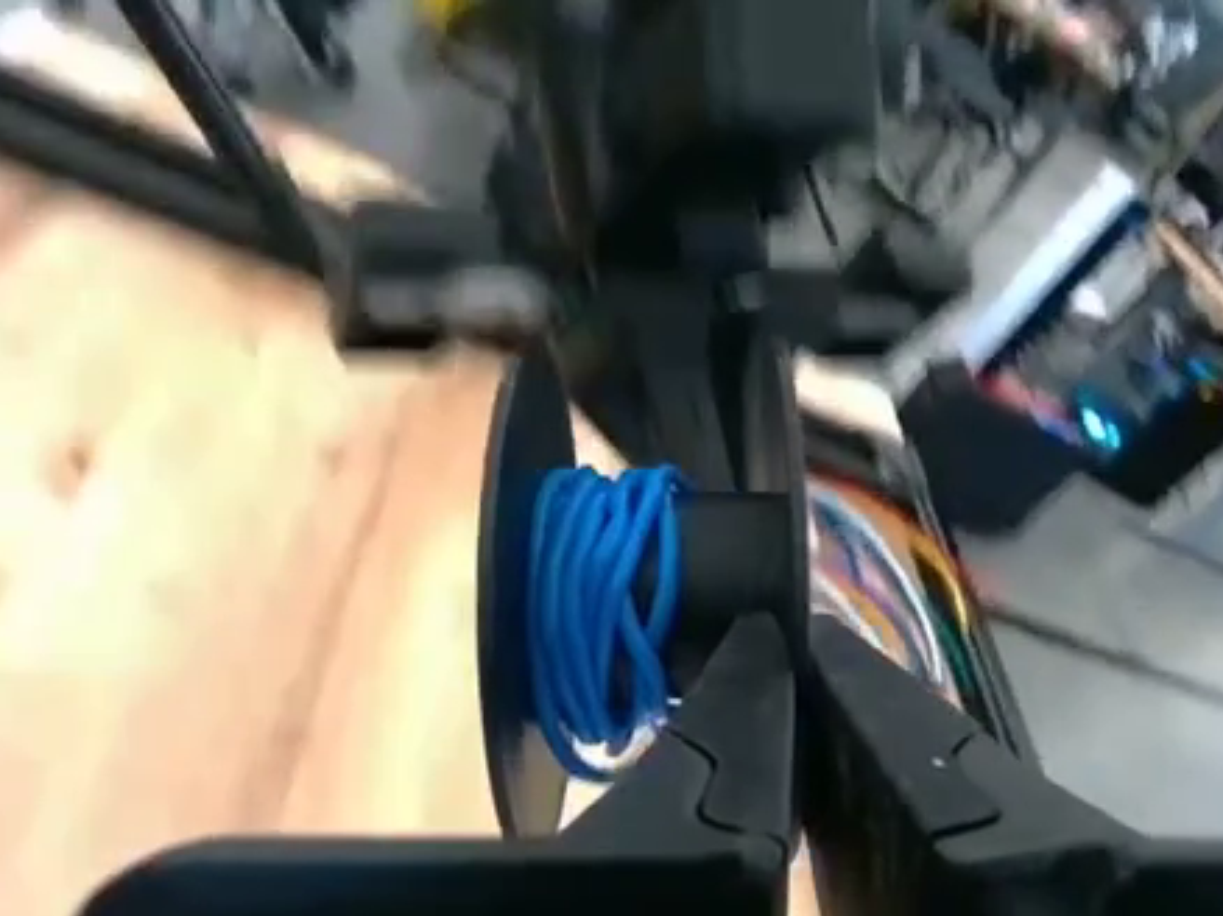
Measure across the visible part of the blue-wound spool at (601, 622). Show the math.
Real size ≈ 1.9 cm
Endpoints: (529, 619), (671, 625)
Size in the image = √((671 − 529)² + (625 − 619)²) = 142 px
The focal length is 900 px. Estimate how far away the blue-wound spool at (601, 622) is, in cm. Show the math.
Distance from the camera = focal length × real size ÷ size in the image = 900 × 1.9 ÷ 142 = 12.0 cm
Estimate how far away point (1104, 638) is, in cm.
251.5
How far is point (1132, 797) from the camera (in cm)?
205.5
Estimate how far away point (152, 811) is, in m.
0.33
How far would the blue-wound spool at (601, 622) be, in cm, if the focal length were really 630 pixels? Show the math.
Distance from the camera = focal length × real size ÷ size in the image = 630 × 1.9 ÷ 142 = 8.4 cm
